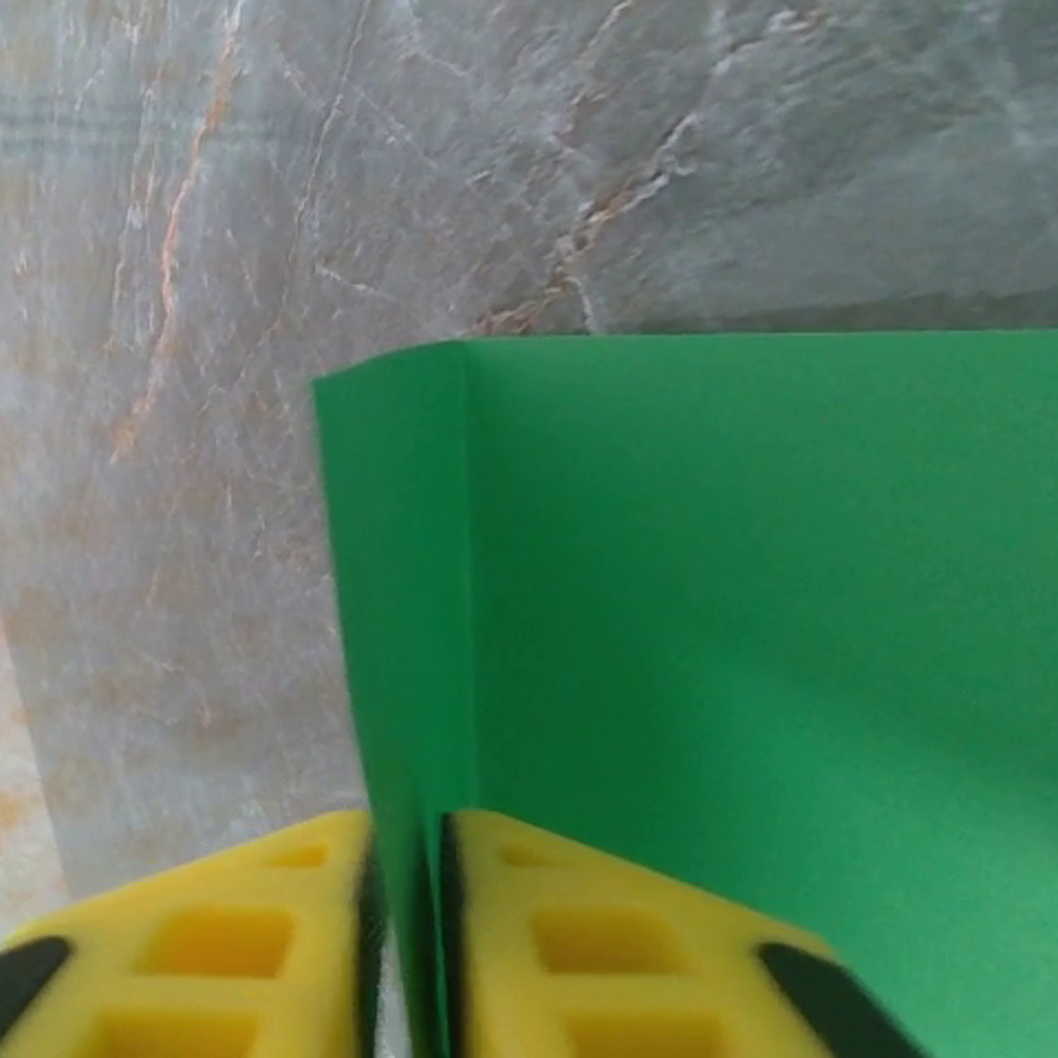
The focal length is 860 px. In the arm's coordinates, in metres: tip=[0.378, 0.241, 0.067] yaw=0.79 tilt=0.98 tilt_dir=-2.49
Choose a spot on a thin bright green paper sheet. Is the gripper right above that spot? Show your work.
Thin bright green paper sheet: at (739, 611)
Spot straight below the gripper: (666, 727)
Gap right in the image ≈ 0.007 m
Gap up in the image ≈ 0.020 m
Image right, in the arm's axes = (cos(yaw), sin(yaw)) = (cos(0.79), sin(0.79)) = (0.704, 0.710)
Image up, in the arm's axes = (-sin(yaw), cos(yaw)) = (-0.710, 0.704)
Move = gap right × image right + gap up × image up = 0.007 × (0.704, 0.710) + 0.020 × (-0.710, 0.704) = (-0.009, 0.019) m
New position = tip + move = (0.378, 0.241) + (-0.009, 0.019) = (0.369, 0.260) m
Distance to move = √((-0.009)² + 0.019²) = 0.021 m
Lined up (within 0.02 m)? 0.021 ≥ 0.02, so no
